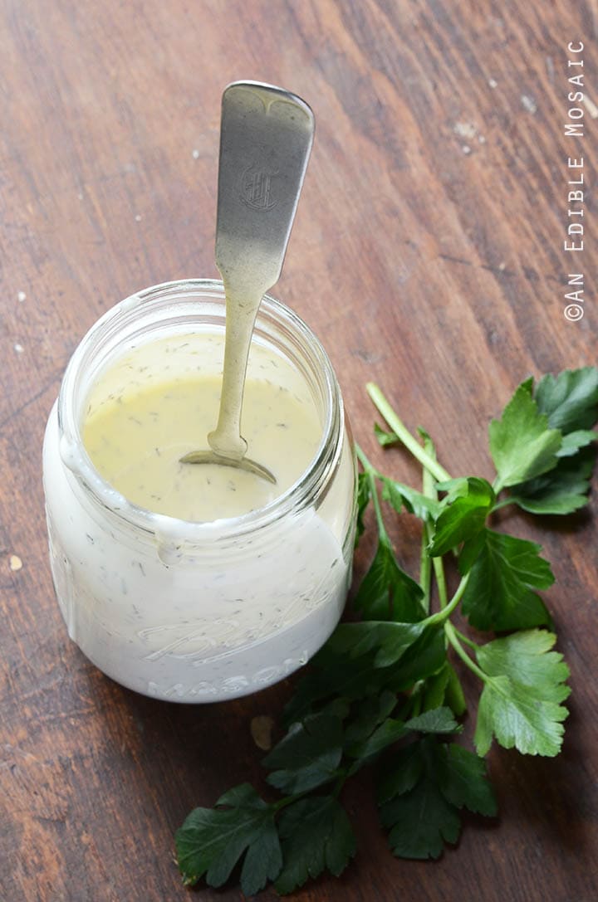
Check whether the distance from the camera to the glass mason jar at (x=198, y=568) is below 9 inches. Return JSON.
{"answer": false}
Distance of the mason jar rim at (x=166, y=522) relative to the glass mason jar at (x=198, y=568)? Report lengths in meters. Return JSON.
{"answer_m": 0.020}
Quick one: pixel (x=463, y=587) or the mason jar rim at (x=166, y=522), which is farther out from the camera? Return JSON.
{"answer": "pixel (x=463, y=587)"}
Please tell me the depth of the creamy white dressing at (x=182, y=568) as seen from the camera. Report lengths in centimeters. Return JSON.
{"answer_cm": 46.5}
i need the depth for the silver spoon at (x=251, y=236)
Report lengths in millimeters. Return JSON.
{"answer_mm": 428}
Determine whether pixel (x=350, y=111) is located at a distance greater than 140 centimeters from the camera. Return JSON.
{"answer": false}
